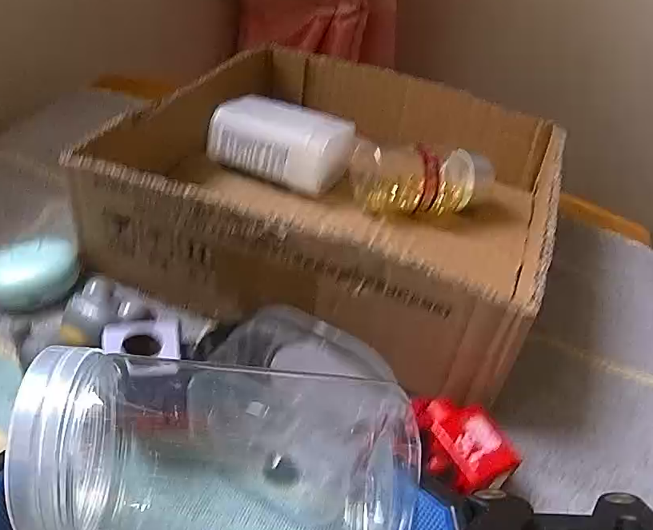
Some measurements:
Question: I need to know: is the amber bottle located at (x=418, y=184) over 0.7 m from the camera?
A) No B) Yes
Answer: A

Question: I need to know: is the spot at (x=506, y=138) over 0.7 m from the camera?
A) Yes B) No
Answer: B

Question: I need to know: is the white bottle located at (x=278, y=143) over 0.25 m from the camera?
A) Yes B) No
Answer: A

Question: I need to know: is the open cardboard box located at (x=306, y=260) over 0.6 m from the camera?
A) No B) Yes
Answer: A

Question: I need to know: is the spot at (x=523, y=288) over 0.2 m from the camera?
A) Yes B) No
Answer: A

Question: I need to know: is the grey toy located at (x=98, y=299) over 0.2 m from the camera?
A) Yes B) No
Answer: A

